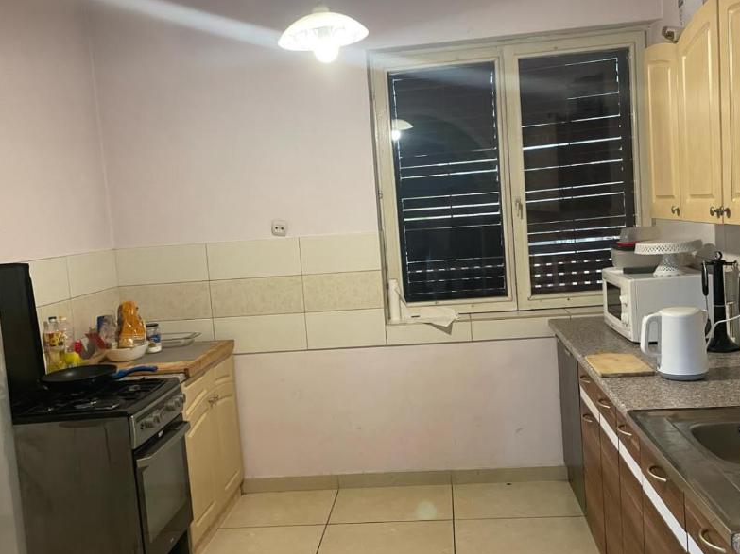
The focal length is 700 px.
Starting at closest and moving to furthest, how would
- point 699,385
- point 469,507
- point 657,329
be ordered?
1. point 699,385
2. point 657,329
3. point 469,507

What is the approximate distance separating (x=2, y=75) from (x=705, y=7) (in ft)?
9.24

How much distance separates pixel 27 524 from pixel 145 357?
1.04 meters

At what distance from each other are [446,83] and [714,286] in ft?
5.82

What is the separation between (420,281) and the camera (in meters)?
3.89

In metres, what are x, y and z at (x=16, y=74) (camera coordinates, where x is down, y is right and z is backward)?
(-0.92, -1.60, -3.21)

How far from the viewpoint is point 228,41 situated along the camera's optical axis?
12.4ft

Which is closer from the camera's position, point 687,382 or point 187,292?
point 687,382

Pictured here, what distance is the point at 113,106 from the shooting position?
389cm

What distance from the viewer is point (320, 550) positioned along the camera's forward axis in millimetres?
3215

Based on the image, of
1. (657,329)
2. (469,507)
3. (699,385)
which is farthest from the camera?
(469,507)

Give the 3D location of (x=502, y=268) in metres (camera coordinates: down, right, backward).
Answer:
(-0.05, 0.72, -3.83)

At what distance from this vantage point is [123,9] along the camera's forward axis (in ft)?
12.6

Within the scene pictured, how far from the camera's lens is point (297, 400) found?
392 centimetres

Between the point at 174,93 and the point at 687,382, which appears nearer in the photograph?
the point at 687,382

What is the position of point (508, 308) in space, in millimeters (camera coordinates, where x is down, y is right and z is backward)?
(171, 758, -3826)

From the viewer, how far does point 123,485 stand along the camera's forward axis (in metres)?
2.53

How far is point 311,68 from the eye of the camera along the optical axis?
3738mm

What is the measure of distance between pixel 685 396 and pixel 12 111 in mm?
2962

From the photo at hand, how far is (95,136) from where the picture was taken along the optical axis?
386 cm

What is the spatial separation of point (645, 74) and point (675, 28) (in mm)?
374

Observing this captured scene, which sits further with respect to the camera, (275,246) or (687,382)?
(275,246)

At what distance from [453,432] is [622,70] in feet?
6.99
